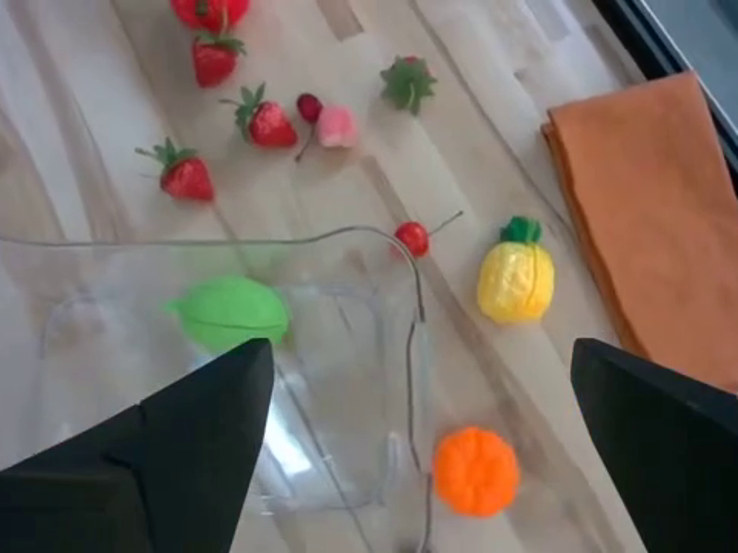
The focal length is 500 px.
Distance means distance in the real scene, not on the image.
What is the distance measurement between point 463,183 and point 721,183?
0.633 feet

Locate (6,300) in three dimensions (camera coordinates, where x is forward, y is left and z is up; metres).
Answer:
(0.346, 0.243, -0.016)

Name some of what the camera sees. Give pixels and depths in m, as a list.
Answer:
- orange fruit (474,470): 0.295 m

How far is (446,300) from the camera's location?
0.353 meters

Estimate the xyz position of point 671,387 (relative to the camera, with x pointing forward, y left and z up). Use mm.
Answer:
(79, -49, -18)

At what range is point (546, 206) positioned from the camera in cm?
37.0

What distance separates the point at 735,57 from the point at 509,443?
163.6cm

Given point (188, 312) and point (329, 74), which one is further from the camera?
point (329, 74)

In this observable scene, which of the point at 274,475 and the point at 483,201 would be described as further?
the point at 483,201

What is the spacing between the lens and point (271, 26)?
1.301 feet

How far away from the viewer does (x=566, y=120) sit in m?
0.357

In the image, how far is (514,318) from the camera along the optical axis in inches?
12.64

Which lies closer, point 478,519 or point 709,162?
point 478,519

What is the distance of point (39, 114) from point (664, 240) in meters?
0.467

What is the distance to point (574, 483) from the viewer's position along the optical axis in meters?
0.329

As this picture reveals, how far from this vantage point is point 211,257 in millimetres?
356

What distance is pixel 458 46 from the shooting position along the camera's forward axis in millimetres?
397

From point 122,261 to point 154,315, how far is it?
0.045m
